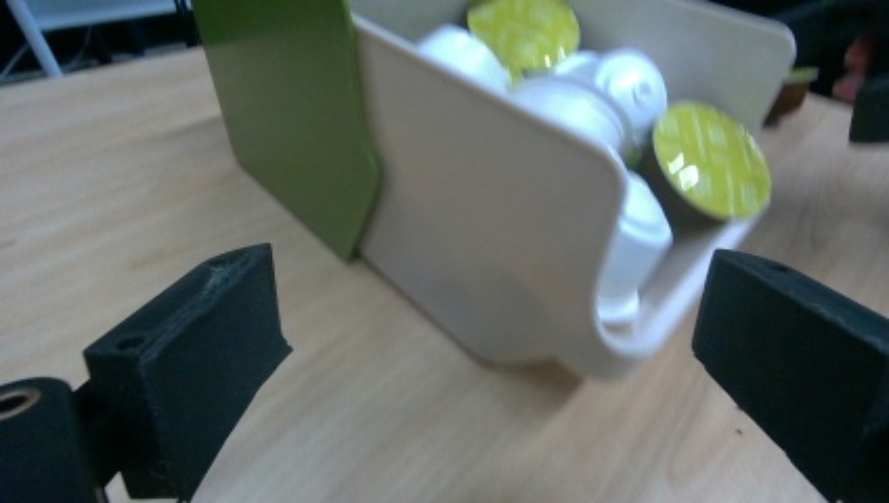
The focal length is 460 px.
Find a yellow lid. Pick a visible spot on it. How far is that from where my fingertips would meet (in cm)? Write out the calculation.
Where the fingertips would meet: pixel (483, 282), depth ~ 11.4 cm
Yellow lid: pixel (707, 151), depth ~ 17.8 cm
Ahead = object depth - fingertip depth = 17.8 - 11.4 = 6.4 cm
Right of the fingertips ~ 9.4 cm
Down from the fingertips ~ -4.7 cm
Distance = sqrt(ahead**2 + right**2 + down**2) = sqrt(6.4**2 + 9.4**2 + (-4.7)**2) = 12.3 cm
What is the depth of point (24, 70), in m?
1.53
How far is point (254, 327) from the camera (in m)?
0.08
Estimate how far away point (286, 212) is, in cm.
24.9
